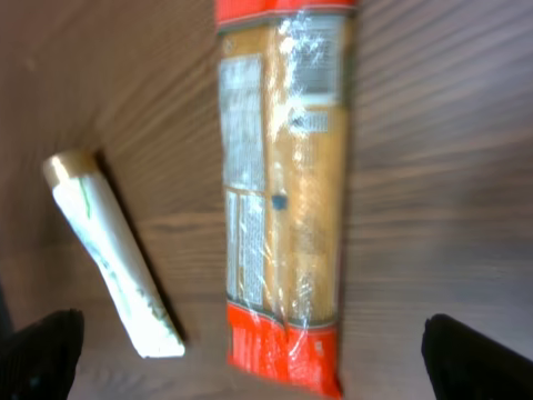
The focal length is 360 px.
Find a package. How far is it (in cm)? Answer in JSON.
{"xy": [284, 37], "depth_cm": 19.3}
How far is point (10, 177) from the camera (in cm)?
47.3
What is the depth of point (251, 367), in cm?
24.5
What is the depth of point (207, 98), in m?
0.270
